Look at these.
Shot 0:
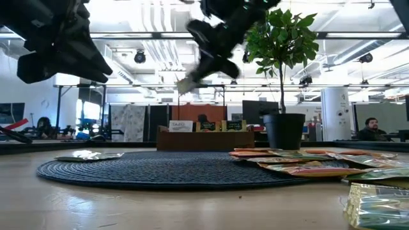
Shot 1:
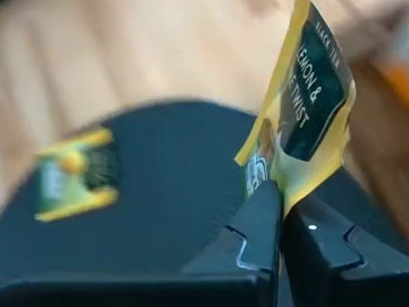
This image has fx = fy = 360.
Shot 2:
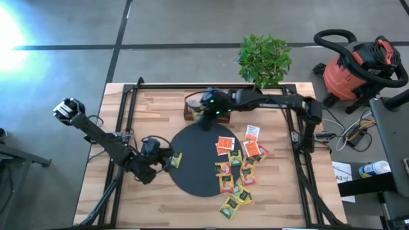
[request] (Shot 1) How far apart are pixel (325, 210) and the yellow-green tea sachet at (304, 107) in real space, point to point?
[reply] approximately 1.2 in
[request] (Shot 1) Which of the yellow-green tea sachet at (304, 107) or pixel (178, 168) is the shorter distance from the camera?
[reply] the yellow-green tea sachet at (304, 107)
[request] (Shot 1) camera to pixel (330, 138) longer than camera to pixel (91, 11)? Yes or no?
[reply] no
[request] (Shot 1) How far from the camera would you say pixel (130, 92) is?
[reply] approximately 13.4 in
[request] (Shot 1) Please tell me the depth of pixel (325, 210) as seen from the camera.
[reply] approximately 3.2 in
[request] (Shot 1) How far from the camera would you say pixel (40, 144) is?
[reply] approximately 14.2 in
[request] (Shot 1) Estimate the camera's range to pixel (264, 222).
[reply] approximately 3.0 in
